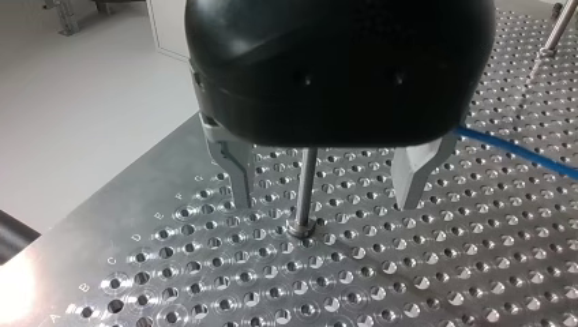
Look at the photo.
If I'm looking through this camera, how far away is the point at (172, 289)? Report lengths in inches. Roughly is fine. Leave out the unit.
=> 9
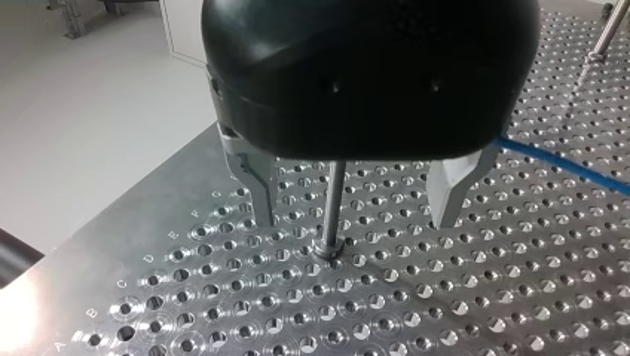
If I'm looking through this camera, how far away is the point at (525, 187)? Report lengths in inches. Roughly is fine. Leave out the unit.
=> 13
